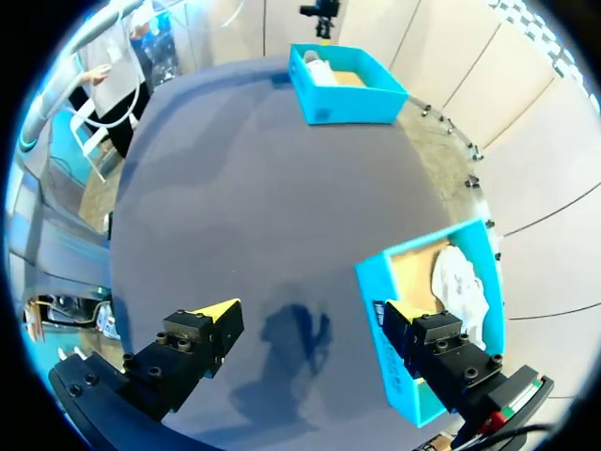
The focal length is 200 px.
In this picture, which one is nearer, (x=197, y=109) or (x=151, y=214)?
(x=151, y=214)

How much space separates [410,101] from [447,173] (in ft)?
3.71

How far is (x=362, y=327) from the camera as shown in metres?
0.37

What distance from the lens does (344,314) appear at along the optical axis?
37.8cm

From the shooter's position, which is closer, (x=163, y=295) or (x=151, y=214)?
(x=163, y=295)

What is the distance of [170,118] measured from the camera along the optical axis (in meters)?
0.48

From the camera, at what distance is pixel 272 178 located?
0.45 m

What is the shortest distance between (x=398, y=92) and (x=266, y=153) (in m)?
0.42

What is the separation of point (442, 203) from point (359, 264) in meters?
0.35

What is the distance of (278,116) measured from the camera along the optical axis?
0.52 meters

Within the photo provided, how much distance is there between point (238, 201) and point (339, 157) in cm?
27.7

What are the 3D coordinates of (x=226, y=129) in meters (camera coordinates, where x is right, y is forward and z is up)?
(-0.252, 0.482, 0.298)

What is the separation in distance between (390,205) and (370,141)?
21.1 cm

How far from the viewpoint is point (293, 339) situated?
351 mm

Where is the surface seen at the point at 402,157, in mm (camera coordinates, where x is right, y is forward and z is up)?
(269, 527, 223)

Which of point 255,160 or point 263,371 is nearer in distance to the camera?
point 263,371

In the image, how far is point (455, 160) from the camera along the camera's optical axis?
5.588 feet

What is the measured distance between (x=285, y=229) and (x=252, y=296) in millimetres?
155

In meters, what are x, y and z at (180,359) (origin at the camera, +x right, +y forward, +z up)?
(-0.049, 0.049, -0.048)

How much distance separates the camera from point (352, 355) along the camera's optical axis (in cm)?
35.2

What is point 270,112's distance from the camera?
0.52 m

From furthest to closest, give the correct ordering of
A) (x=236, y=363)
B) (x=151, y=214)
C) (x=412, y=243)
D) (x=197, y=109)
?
(x=197, y=109) > (x=151, y=214) > (x=236, y=363) > (x=412, y=243)

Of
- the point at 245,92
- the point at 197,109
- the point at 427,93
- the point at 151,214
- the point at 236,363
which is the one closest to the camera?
the point at 236,363
